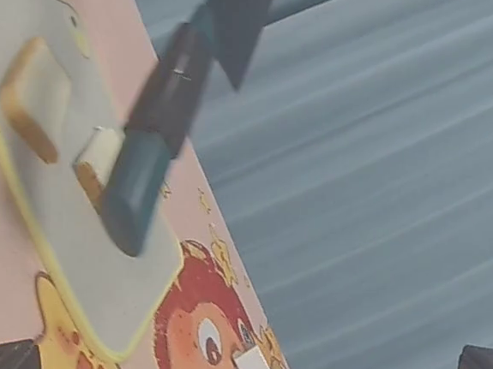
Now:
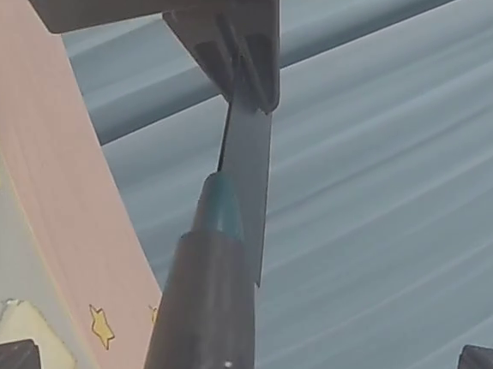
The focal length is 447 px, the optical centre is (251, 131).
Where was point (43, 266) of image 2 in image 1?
[120, 118]
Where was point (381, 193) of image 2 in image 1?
[413, 122]
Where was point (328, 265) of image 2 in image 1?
[361, 188]
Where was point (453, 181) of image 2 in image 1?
[482, 115]
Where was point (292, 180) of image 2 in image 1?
[330, 107]
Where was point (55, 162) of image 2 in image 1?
[125, 55]
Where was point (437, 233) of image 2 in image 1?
[465, 163]
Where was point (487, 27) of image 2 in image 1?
out of view
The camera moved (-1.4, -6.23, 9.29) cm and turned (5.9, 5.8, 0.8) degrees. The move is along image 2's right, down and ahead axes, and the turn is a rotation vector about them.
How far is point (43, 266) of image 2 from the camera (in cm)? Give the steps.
In image 1: (120, 118)
Lens distortion: too large to triangulate
Depth ≈ 28.1 cm
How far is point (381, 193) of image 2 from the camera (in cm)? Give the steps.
In image 1: (413, 122)
Lens distortion: too large to triangulate
Depth ≈ 107.8 cm
